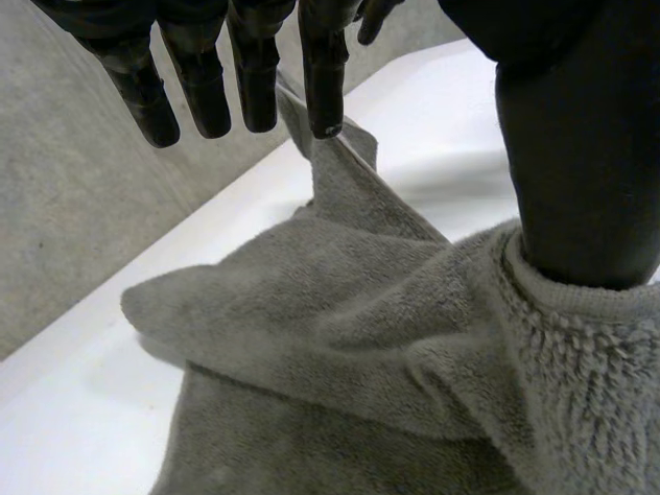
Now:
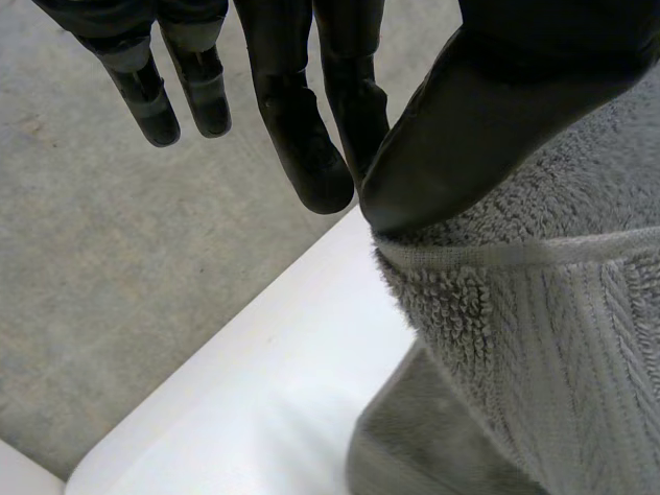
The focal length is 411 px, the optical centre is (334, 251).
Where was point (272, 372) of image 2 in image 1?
[107, 359]
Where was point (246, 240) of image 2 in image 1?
[100, 213]
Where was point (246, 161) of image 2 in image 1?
[101, 123]
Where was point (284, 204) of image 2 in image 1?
[148, 175]
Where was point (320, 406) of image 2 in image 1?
[147, 395]
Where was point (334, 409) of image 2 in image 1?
[160, 398]
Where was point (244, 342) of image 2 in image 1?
[88, 326]
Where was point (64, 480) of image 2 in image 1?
out of view
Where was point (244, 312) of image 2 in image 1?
[95, 293]
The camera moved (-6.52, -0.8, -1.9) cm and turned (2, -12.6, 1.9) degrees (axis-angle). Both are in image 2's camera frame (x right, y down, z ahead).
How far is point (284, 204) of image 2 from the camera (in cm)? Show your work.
Match in image 1: (148, 175)
Lens distortion: small
Without the rotation = (148, 175) rotated by (-2, 12.6, -1.9) degrees = (247, 199)
Shift in x = 247 - 284 = -37 px
Pixels from centre = 247 - 334 = -87 px
Depth = (focal length × move right - pixels from centre × move ahead) / shift = (411 × (-6.52) - (-87) × (-1.9)) / (-37) = (-2679.72 - 165.3) / (-37) = -2845.02 / (-37) = 76.9 cm
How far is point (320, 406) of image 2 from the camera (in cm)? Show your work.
Match in image 1: (147, 395)
Lens distortion: small
Without the rotation = (147, 395) rotated by (-2, 12.6, -1.9) degrees = (251, 405)
Shift in x = 251 - 320 = -69 px
Pixels from centre = 251 - 334 = -83 px
Depth = (focal length × move right - pixels from centre × move ahead) / shift = (411 × (-6.52) - (-83) × (-1.9)) / (-69) = (-2679.72 - 157.7) / (-69) = -2837.42 / (-69) = 41.1 cm
